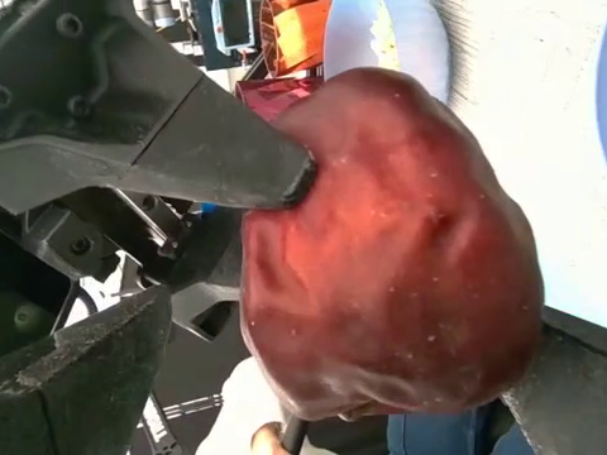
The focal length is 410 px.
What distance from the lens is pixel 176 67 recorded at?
0.323 ft

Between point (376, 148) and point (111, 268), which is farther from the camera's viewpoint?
point (111, 268)

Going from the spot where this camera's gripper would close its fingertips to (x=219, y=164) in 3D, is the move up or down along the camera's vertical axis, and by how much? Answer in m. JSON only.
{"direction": "up", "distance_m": 0.033}

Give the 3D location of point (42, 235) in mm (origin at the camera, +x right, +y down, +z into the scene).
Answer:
(-83, 3, 123)

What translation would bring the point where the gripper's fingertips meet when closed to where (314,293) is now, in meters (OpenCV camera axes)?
(-0.002, -0.007, -0.031)

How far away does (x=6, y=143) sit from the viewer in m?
0.085

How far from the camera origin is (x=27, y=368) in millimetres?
58

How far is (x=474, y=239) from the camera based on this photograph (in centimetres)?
7.1

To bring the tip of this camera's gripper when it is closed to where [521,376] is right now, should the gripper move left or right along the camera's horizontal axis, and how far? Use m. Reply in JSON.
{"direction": "right", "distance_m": 0.038}

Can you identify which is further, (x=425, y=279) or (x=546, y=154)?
(x=546, y=154)

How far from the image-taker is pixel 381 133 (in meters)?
0.079

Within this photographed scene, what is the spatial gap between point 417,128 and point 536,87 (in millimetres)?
255

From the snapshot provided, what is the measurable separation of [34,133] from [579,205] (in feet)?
0.982

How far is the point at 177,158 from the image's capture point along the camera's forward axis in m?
0.089

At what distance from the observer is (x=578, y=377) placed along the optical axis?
0.243ft

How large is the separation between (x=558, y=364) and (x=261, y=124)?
7.6 cm

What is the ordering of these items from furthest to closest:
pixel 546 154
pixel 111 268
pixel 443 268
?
pixel 546 154 → pixel 111 268 → pixel 443 268

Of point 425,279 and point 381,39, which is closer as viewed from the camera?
point 425,279

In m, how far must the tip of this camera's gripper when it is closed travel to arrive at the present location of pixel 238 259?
0.045

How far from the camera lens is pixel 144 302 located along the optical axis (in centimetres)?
8.9

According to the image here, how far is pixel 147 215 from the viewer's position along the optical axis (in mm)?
144

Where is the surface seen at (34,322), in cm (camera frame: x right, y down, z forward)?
(-9.2, 3.3, 13.2)

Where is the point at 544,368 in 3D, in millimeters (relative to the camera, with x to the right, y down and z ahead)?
(47, 28, 82)

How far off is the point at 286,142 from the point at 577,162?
9.87 inches

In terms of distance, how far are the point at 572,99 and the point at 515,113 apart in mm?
47

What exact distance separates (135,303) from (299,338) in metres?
0.037

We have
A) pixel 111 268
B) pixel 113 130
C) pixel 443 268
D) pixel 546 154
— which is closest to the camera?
pixel 443 268
